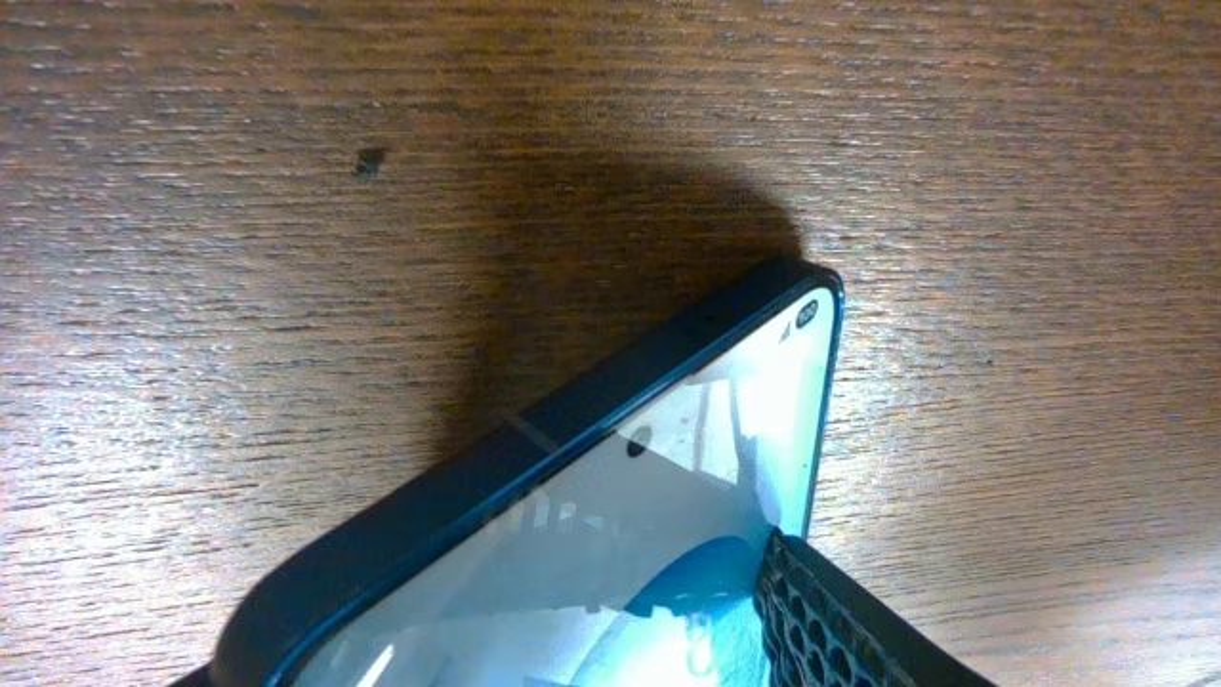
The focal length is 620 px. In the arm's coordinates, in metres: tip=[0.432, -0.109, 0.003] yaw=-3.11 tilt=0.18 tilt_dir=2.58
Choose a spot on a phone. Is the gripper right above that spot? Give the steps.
Phone: pixel (554, 563)
Where the gripper would land: (605, 564)
Gap right in the image ≈ -0.008 m
Gap up in the image ≈ 0.018 m
Image right, in the arm's axes = (cos(yaw), sin(yaw)) = (cos(-3.11), sin(-3.11)) = (-1.000, -0.032)
Image up, in the arm's axes = (-sin(yaw), cos(yaw)) = (0.032, -1.000)
Move = gap right × image right + gap up × image up = -0.008 × (-1.000, -0.032) + 0.018 × (0.032, -1.000) = (0.009, -0.018) m
New position = tip + move = (0.432, -0.109) + (0.009, -0.018) = (0.441, -0.127) m
Length of the move = √(0.009² + (-0.018)²) = 0.02012 m
Lined up (within 0.02 m)? 0.02012 ≥ 0.02, so no
